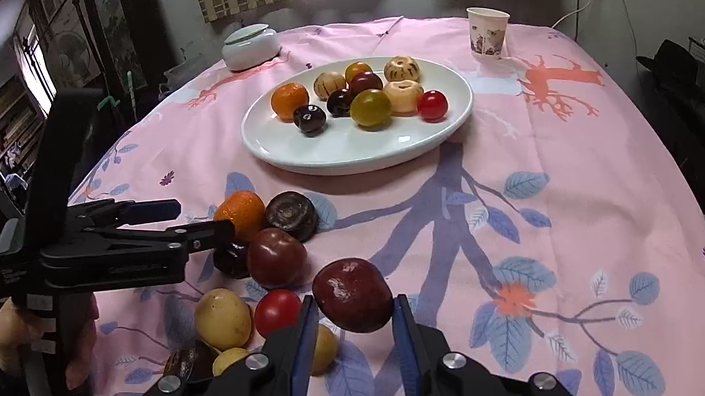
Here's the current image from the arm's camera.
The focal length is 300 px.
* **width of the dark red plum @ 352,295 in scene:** 28 mm
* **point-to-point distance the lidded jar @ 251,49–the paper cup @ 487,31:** 479 mm
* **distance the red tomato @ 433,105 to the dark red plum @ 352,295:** 242 mm
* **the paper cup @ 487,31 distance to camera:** 377 mm
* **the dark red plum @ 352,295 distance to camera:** 110 mm
